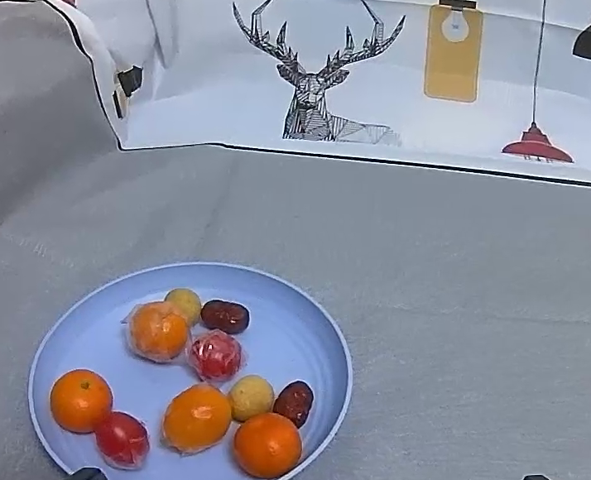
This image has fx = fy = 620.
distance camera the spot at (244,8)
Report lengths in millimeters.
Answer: 671 mm
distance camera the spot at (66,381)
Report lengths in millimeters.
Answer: 341 mm
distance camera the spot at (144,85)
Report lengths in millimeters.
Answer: 667 mm
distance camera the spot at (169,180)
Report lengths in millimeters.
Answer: 572 mm
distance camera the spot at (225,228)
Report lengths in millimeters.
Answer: 520 mm
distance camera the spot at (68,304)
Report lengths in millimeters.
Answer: 432 mm
